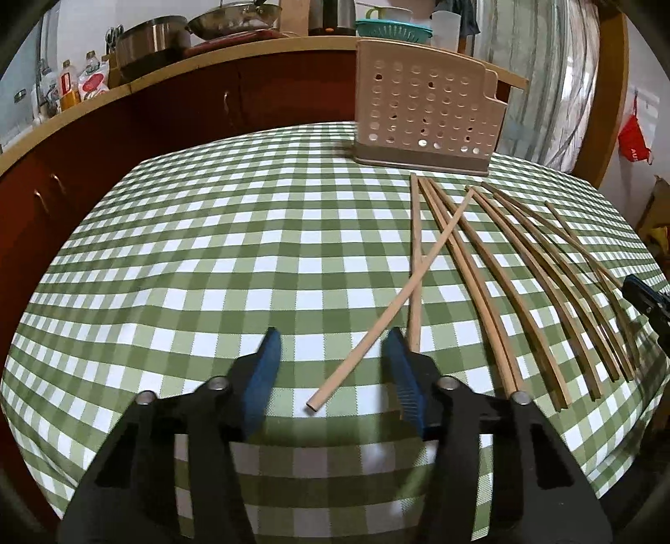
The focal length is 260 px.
<question>Report the depth value at the point at <525, 106>. I need it in metres. Round it.</question>
<answer>approximately 1.00 m</answer>
<question>the depth at the point at <399, 301> in metres? Round it.</question>
<answer>approximately 0.14 m</answer>
<question>Who's farther from the camera here, the point at <352, 403> or the point at <387, 242>?</question>
<answer>the point at <387, 242></answer>
<question>Say whether the point at <414, 432> is located less than 0.07 m from the camera that shot this. (yes/no)</question>
<answer>no</answer>
<question>Taking the point at <326, 282> as the closer one, how much farther is the point at <168, 196> in metres? Round it.</question>
<answer>approximately 0.08 m</answer>
<question>Checking: how far is the point at <525, 106> from the point at <352, 403> in metres? Round it.</question>
<answer>approximately 1.81 m</answer>
